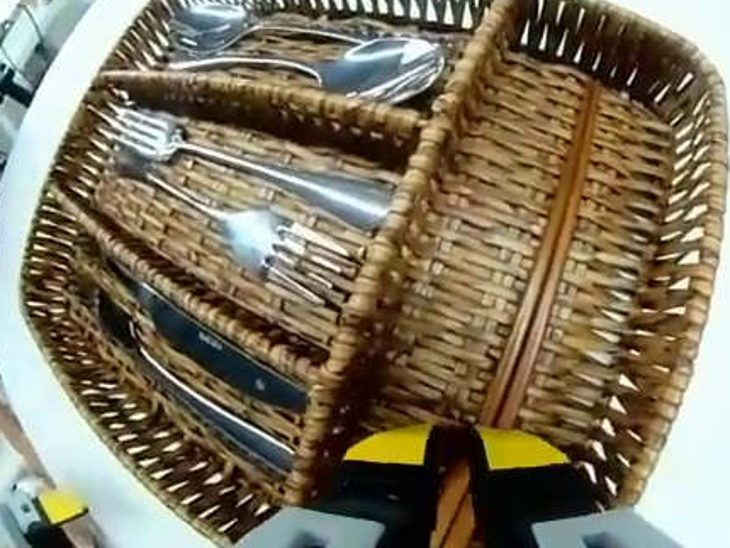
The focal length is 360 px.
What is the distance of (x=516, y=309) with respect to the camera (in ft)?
0.404

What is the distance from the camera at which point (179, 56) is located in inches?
7.76

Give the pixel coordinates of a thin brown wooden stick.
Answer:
(537, 279)

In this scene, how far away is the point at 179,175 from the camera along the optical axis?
177 millimetres

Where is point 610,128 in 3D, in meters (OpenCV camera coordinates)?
(0.101, -0.065, 0.119)

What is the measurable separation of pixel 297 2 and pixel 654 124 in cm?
20.3

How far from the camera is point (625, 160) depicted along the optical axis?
0.384 ft

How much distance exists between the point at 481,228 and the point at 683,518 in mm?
179

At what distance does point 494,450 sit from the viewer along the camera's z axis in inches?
3.47

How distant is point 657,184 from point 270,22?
22.8cm

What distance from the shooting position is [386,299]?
0.367 ft

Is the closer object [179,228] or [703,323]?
[703,323]

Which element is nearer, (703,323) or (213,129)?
(703,323)

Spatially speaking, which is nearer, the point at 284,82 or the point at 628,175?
the point at 628,175

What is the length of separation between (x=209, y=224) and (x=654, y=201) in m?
0.201

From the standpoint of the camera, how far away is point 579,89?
0.409 feet

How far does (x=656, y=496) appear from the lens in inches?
3.94

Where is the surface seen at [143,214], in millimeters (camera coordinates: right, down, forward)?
(-133, -33, 182)

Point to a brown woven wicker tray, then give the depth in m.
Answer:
(657, 253), 0.103 m
